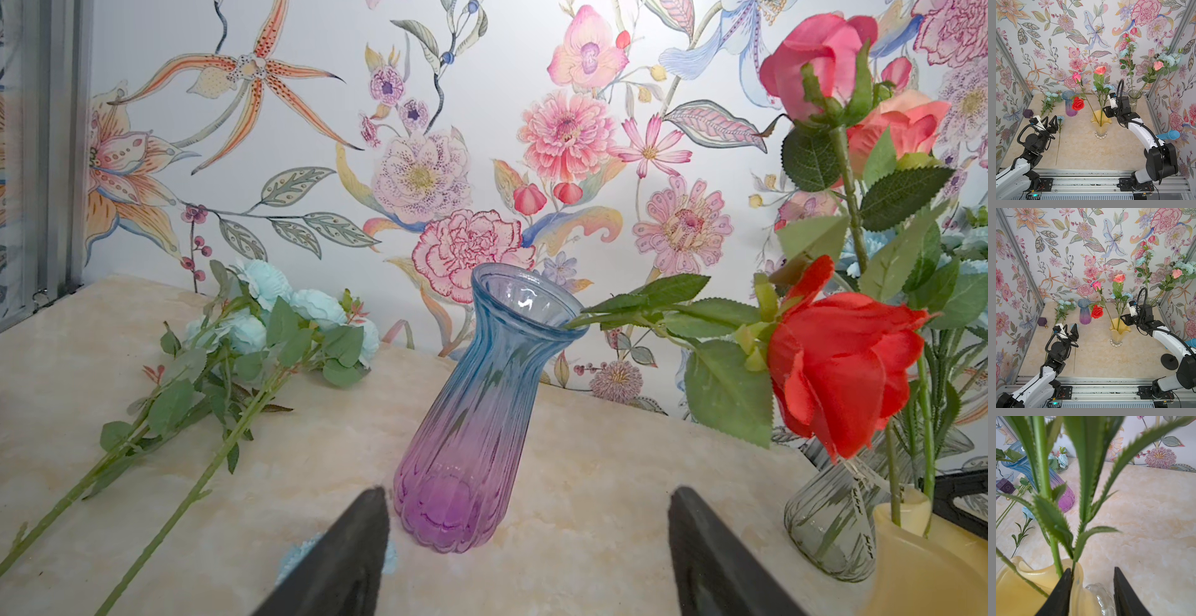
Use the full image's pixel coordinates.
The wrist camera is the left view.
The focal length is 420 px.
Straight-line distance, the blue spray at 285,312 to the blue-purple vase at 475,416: 23.0cm.
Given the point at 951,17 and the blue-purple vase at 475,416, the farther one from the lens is the point at 951,17.
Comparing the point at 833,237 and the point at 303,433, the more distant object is the point at 303,433.
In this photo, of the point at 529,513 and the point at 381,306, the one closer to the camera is the point at 529,513.
